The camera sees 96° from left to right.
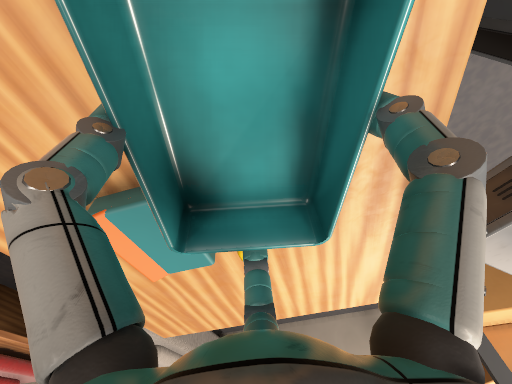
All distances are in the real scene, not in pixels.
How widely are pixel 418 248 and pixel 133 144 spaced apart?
110 millimetres

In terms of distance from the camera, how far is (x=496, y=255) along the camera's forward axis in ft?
1.164

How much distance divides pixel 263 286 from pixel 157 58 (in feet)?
0.454

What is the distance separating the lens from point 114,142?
8.7cm

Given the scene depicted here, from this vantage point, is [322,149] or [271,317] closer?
[271,317]

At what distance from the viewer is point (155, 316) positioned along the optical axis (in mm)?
739

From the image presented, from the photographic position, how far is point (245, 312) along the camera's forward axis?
130 millimetres

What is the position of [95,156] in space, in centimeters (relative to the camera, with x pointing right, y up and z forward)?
(-5.5, 1.2, 7.8)

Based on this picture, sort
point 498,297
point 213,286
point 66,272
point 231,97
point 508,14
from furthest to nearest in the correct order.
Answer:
point 498,297
point 213,286
point 508,14
point 231,97
point 66,272

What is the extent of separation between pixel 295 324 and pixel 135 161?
3.379 meters

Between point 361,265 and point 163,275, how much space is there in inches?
18.91

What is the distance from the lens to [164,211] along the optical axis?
137 millimetres

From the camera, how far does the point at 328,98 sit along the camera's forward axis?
5.19 inches

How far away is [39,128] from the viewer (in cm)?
30.1

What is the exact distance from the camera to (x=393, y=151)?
85 mm

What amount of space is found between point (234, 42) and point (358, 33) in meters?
0.056

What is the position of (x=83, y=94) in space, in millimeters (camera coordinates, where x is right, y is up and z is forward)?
(-207, 117, 276)

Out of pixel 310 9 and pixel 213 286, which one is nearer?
pixel 310 9

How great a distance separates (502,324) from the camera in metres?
1.367

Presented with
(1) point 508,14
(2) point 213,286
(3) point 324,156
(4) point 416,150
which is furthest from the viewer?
(2) point 213,286

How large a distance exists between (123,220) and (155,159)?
0.280 m

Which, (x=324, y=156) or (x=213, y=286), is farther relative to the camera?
(x=213, y=286)

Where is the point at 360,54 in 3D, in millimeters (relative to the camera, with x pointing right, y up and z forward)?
(45, 60, 100)
